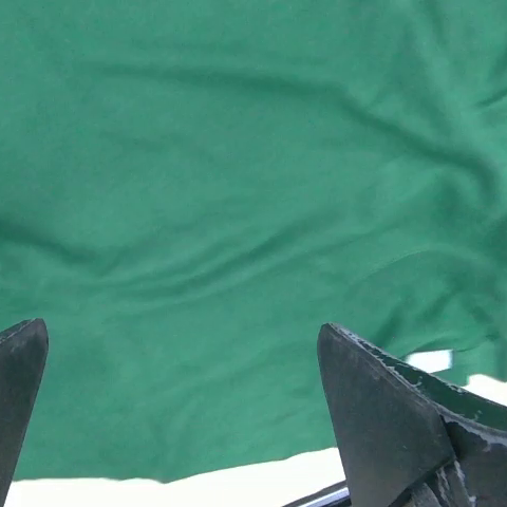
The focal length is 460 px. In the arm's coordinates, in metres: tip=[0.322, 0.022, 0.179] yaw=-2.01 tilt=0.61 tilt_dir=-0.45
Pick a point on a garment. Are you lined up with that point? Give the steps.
Garment: at (233, 173)
Going straight down, the gripper lands at: (190, 237)
Gap right in the image ≈ 0.028 m
Gap up in the image ≈ 0.043 m
Image right, in the arm's axes = (cos(yaw), sin(yaw)) = (cos(-2.01), sin(-2.01)) = (-0.425, -0.905)
Image up, in the arm's axes = (-sin(yaw), cos(yaw)) = (0.905, -0.425)
Move = gap right × image right + gap up × image up = 0.028 × (-0.425, -0.905) + 0.043 × (0.905, -0.425) = (0.027, -0.044) m
New position = tip + move = (0.322, 0.022) + (0.027, -0.044) = (0.349, -0.022) m
Length of the move = √(0.027² + (-0.044)²) = 0.052 m
Lined up (within 0.02 m)? 0.052 ≥ 0.02, so no
